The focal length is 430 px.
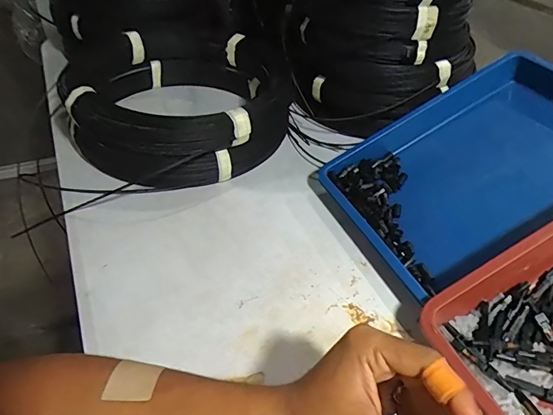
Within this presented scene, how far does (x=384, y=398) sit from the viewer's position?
0.285 metres

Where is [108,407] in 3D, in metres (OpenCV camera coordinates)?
(-0.113, 0.135, 0.288)

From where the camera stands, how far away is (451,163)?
0.534 metres

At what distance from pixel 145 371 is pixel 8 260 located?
1.303m

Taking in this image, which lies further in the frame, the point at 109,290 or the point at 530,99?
the point at 530,99

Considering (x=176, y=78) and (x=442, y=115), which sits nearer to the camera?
(x=442, y=115)

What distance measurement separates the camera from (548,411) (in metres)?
0.348

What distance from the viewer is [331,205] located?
0.541 metres

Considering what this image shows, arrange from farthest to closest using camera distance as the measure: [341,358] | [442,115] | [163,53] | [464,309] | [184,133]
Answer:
[163,53] > [442,115] > [184,133] > [464,309] > [341,358]

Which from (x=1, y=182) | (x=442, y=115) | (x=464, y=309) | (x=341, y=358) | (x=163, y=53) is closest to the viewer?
(x=341, y=358)

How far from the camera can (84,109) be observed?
52.2 centimetres

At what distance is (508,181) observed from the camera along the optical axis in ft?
1.634

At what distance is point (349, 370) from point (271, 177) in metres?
0.364

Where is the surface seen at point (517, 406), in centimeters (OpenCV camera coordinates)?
(19.9, 16.4, 35.3)

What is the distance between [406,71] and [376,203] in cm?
21.5

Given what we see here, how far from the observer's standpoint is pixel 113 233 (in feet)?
1.626

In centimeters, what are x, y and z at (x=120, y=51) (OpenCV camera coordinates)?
(-25.8, -25.8, 70.7)

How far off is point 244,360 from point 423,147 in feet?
1.175

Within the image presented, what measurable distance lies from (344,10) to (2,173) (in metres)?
1.478

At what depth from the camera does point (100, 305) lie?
0.416 meters

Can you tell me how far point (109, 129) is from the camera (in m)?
0.505

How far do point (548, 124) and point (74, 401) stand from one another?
1.864ft

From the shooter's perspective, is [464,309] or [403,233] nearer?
[464,309]
